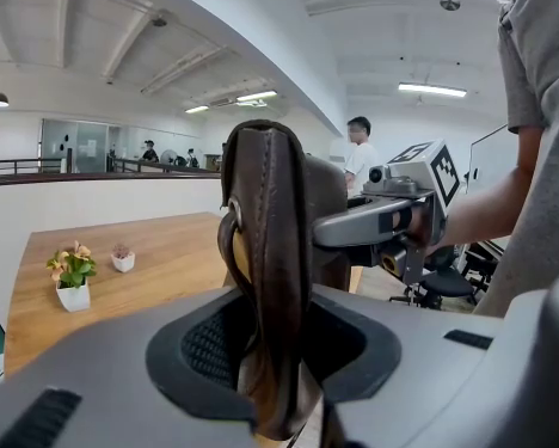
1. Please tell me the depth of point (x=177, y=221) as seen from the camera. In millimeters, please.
915 millimeters
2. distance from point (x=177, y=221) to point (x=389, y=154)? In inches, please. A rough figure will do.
172 inches
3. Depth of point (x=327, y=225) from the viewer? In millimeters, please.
146 millimeters
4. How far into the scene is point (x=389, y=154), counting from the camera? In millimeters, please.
3584 millimeters
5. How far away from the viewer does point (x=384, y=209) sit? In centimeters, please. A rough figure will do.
15 centimeters
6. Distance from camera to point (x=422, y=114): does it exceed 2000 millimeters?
yep
